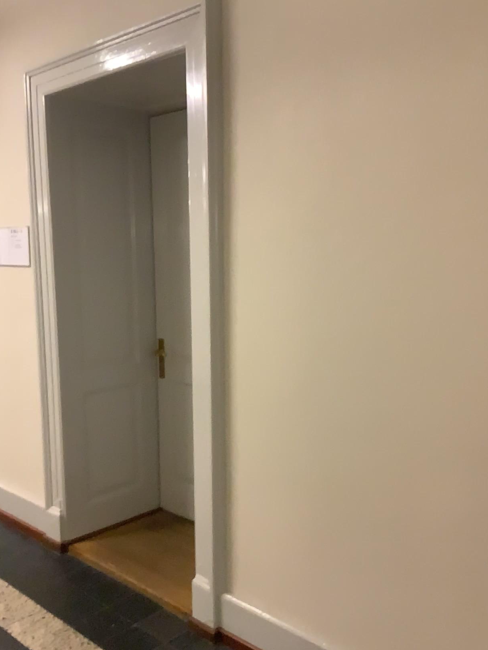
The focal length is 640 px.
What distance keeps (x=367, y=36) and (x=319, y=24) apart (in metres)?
0.20

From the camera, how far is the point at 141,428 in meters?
3.74

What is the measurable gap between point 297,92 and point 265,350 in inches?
35.7

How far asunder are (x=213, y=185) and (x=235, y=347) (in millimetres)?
619

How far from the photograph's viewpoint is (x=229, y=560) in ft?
8.52

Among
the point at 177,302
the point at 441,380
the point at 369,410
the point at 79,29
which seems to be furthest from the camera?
the point at 177,302

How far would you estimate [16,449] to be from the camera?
3.80 meters

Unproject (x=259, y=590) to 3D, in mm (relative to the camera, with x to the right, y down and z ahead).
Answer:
(59, 1038, 2495)

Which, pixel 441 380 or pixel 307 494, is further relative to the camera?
pixel 307 494

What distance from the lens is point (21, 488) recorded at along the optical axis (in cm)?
377

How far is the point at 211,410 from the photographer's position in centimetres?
253

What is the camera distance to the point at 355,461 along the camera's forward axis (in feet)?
7.04

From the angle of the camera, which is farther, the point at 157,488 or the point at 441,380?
the point at 157,488

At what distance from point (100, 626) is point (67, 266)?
5.65ft

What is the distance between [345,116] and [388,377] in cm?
84

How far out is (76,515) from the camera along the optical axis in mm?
3459

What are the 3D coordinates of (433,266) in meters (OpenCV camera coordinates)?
(0.56, -0.17, 1.91)

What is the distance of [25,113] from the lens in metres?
3.33

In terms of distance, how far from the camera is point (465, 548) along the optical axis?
6.22 ft

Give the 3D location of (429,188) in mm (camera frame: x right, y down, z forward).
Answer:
(545, -399, 1894)

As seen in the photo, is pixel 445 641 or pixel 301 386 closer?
pixel 445 641

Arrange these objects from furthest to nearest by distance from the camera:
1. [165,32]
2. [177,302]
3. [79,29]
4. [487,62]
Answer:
[177,302] → [79,29] → [165,32] → [487,62]

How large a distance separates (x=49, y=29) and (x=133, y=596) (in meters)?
2.75
